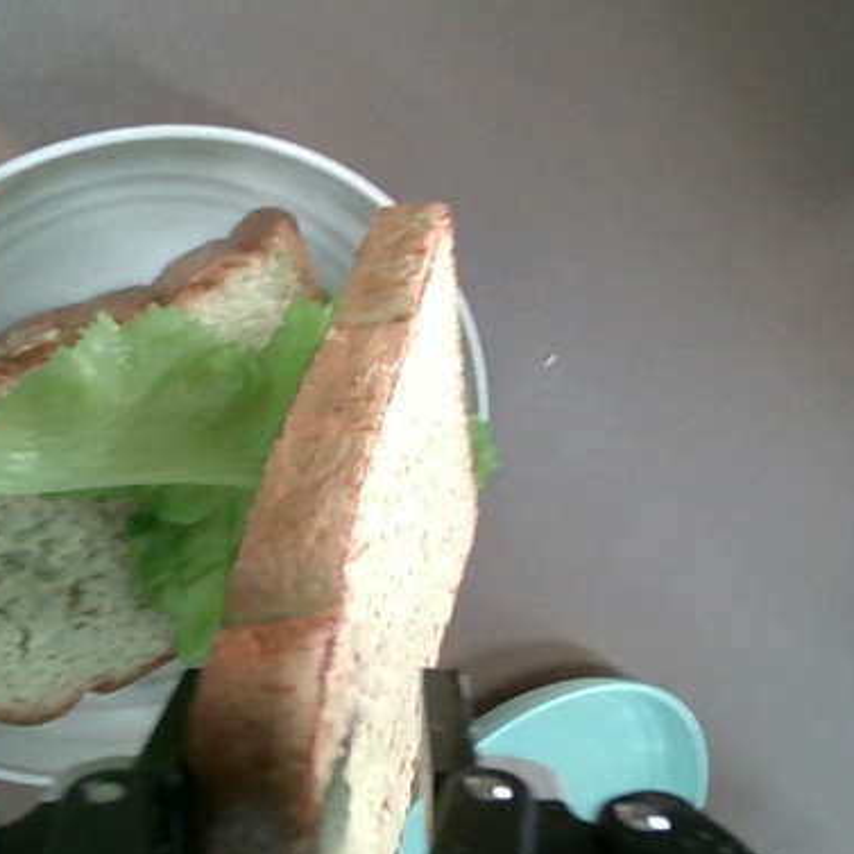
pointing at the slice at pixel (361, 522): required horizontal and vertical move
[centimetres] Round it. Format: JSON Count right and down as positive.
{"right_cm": 1, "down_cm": -4}

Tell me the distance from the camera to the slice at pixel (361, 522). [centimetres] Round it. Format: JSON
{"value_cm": 14}

